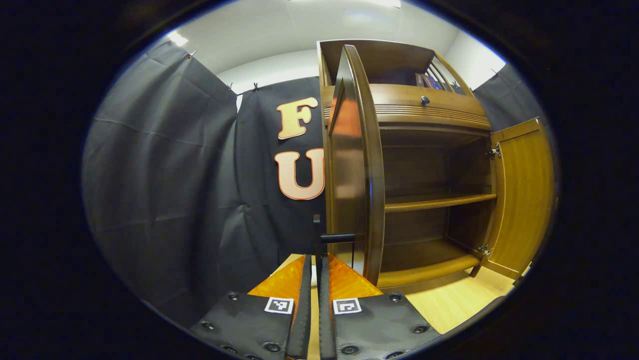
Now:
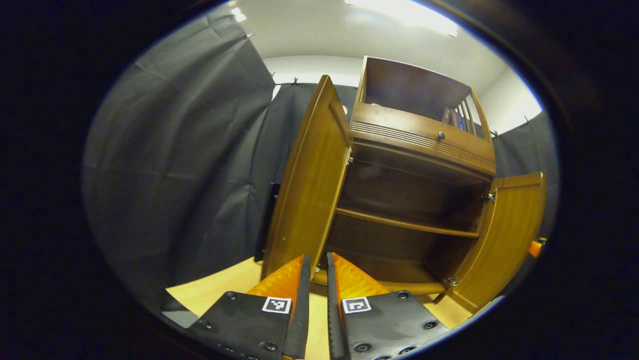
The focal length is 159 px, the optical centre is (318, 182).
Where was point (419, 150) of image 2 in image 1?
[406, 120]
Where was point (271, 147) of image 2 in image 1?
[251, 160]
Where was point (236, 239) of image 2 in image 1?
[250, 262]
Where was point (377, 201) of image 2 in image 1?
hidden
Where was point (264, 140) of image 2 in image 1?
[242, 154]
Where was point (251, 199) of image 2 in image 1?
[248, 218]
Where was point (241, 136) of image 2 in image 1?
[216, 157]
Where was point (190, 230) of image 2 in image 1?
[200, 266]
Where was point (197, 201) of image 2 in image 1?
[195, 235]
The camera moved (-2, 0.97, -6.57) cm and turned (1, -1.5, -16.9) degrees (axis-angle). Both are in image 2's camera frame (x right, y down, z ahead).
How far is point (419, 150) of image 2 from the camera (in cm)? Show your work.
Match in image 1: (406, 120)
Lens distortion: too large to triangulate
Estimated depth ~ 39.9 cm
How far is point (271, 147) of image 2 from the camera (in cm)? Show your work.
Match in image 1: (251, 160)
Lens distortion: too large to triangulate
Estimated depth ~ 108.2 cm
